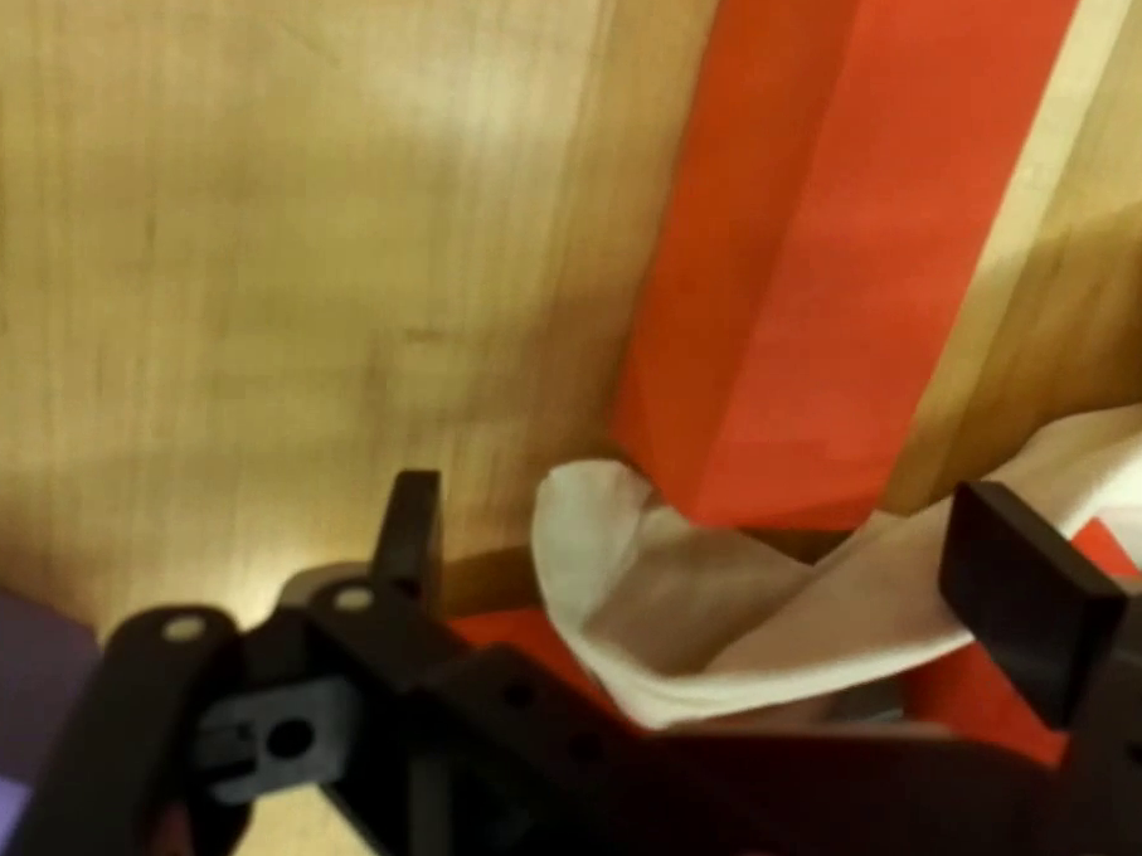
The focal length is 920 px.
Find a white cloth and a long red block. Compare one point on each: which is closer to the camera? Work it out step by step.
White cloth: at (715, 597), depth ≈ 17.8 cm
Long red block: at (854, 258), depth ≈ 13.9 cm
Compare the depths: 13.9 < 17.8
Answer: long red block
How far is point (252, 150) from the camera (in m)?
0.142
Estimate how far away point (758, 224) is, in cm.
14.0
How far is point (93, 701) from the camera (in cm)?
9.3
